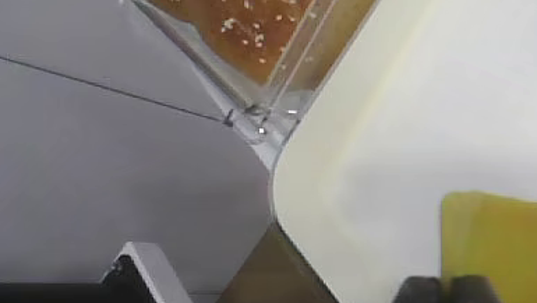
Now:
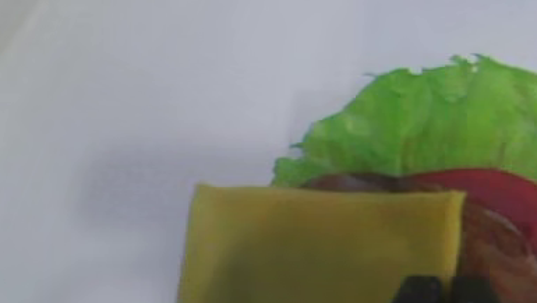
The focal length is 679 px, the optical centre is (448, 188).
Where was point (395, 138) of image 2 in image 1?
out of view
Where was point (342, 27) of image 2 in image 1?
out of view
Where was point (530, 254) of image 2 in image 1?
out of view
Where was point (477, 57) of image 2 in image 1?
out of view
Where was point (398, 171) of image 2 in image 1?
out of view
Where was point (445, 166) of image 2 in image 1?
out of view
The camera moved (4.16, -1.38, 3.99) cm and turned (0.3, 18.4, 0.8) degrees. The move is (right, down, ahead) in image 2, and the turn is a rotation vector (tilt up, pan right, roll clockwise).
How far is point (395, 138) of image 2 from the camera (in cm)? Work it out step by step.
In image 1: out of view, so can't triangulate
Depth by eye ≈ 17.9 cm
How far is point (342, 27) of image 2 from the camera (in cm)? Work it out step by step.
In image 1: out of view, so can't triangulate
Depth by eye ≈ 21.1 cm
